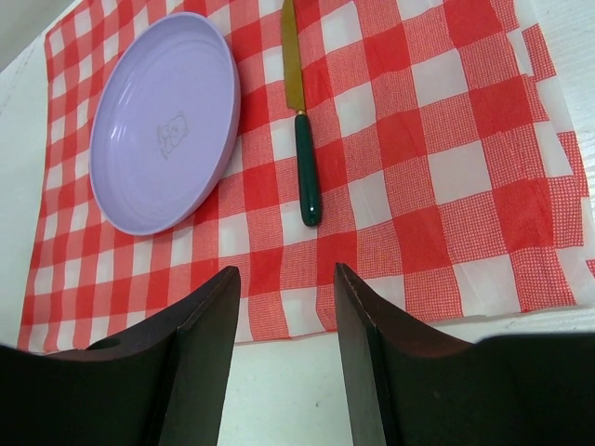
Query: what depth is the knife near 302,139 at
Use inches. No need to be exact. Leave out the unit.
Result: 10
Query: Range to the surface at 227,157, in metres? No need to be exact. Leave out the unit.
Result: 0.28
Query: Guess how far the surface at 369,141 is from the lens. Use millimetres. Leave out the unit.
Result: 233
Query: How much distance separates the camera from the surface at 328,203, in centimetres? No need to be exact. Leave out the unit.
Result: 24
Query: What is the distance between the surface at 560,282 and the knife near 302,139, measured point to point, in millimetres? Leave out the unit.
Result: 171
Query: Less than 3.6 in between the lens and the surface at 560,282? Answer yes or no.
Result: no
